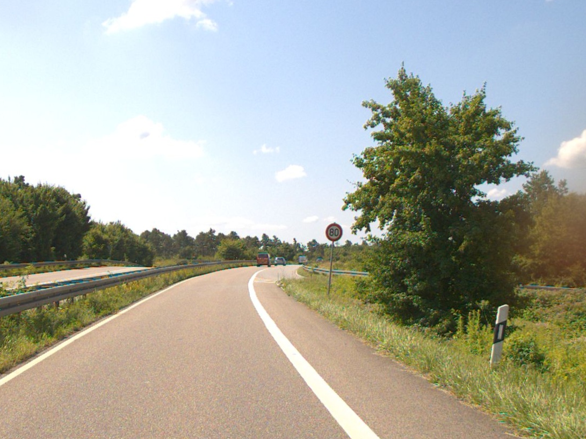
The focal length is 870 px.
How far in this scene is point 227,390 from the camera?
387 inches

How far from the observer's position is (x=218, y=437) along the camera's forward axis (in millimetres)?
7297

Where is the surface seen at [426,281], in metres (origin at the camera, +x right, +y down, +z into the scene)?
(3.15, 1.41, 20.88)

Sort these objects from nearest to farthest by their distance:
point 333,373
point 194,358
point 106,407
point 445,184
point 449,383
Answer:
point 106,407 < point 449,383 < point 333,373 < point 194,358 < point 445,184

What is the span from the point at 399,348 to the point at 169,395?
5.41 m

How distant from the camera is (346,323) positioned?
19368 millimetres

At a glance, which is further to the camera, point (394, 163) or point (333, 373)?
point (394, 163)

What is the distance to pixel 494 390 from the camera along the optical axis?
940 cm

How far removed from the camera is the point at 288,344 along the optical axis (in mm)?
15235

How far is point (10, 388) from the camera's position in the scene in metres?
9.49

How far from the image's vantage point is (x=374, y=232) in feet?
77.2

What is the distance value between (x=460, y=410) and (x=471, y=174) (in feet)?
40.0

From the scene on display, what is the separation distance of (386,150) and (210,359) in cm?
1270

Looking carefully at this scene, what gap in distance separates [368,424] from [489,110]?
16603 mm

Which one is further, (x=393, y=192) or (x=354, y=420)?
(x=393, y=192)

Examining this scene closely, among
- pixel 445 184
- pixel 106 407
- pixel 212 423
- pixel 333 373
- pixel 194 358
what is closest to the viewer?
pixel 212 423

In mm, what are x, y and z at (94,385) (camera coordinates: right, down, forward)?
(-2313, 1850, 9943)

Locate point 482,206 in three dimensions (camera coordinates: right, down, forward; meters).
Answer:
(4.44, -0.28, 20.91)

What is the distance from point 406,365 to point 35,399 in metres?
5.77

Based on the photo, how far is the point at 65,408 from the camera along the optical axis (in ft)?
27.4

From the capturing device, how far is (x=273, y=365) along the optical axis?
1225 cm

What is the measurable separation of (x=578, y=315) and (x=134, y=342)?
82.3ft

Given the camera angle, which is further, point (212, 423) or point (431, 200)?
point (431, 200)
